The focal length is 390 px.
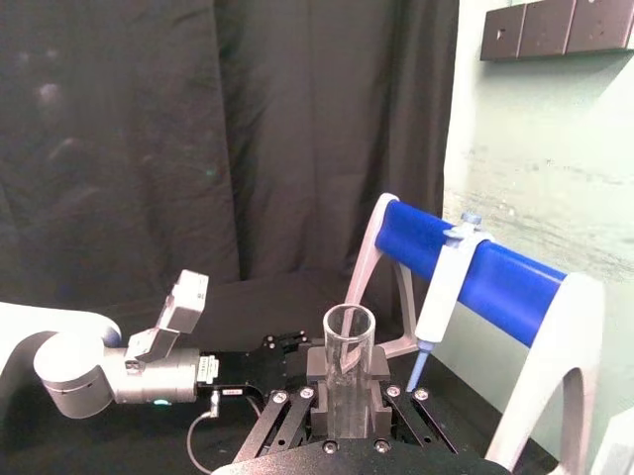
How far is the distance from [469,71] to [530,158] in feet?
0.798

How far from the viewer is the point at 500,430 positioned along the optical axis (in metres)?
0.339

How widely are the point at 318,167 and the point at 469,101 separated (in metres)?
0.362

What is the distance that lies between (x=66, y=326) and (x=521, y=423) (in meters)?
0.445

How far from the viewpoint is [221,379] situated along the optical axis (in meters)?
0.418

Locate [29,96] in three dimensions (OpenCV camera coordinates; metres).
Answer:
(-0.454, -0.225, 0.611)

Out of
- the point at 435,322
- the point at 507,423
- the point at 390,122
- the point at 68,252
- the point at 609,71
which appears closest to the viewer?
the point at 507,423

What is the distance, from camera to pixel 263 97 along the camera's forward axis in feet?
2.475

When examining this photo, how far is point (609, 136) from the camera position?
2.041ft

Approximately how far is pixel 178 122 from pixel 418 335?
1.819ft

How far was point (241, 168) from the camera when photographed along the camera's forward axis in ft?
2.580

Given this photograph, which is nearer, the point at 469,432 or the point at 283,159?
the point at 469,432

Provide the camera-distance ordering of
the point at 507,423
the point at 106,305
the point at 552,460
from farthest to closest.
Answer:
1. the point at 106,305
2. the point at 552,460
3. the point at 507,423

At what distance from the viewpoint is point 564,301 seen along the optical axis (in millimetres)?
303

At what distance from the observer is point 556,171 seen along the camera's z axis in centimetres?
70.5

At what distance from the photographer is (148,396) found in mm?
397

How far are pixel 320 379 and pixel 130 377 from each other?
1.060 ft

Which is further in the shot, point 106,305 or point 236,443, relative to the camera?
point 106,305

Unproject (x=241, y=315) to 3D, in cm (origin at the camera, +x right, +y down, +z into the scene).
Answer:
(-14.3, 14.7, 74.3)

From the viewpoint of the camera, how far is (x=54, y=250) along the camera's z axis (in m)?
0.702

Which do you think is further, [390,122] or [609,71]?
[390,122]

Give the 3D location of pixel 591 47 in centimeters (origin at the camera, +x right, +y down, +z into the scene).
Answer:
(42.2, -29.2, 59.2)

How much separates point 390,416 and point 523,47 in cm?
76.6
